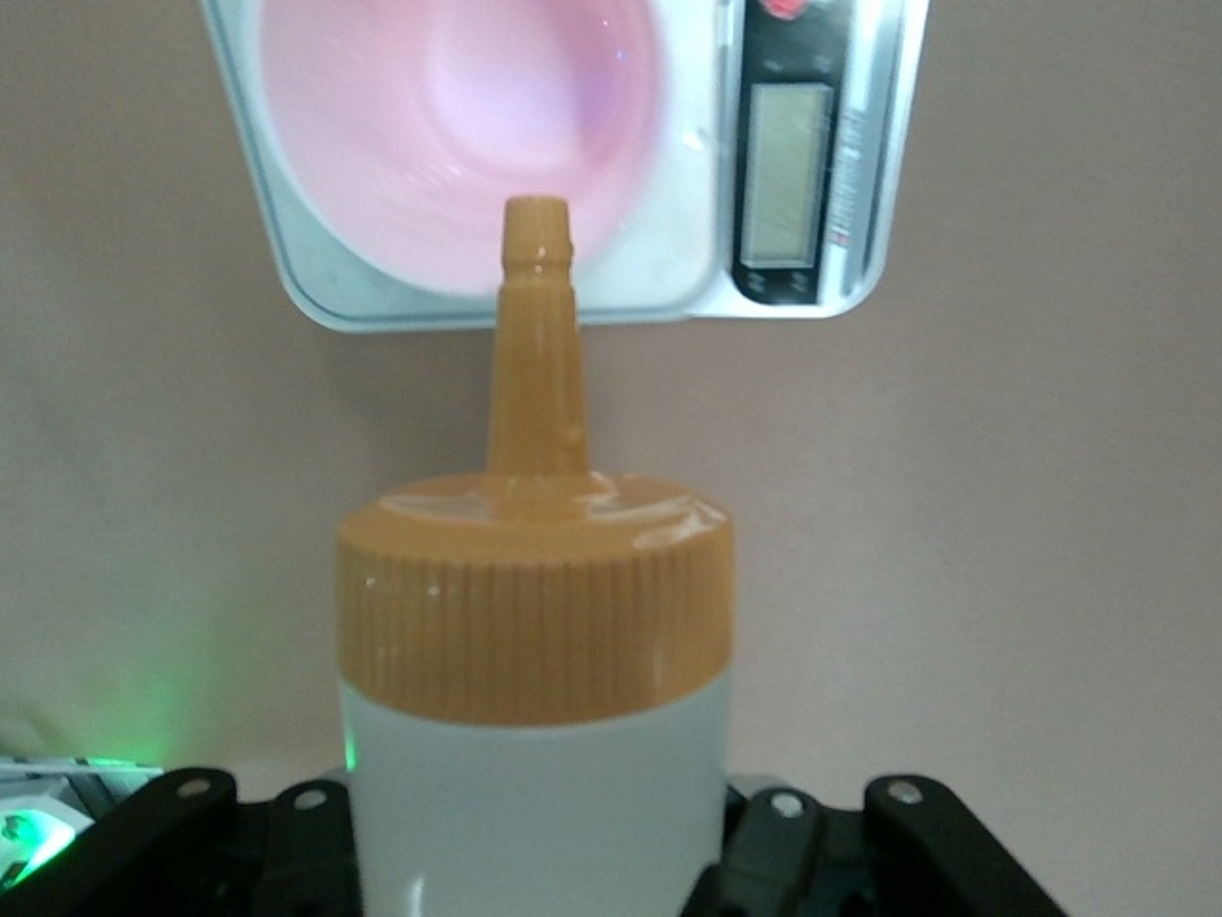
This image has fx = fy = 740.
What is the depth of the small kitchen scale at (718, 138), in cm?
22.7
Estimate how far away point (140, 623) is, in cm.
38.3
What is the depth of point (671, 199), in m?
0.222
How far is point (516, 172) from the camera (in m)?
0.218
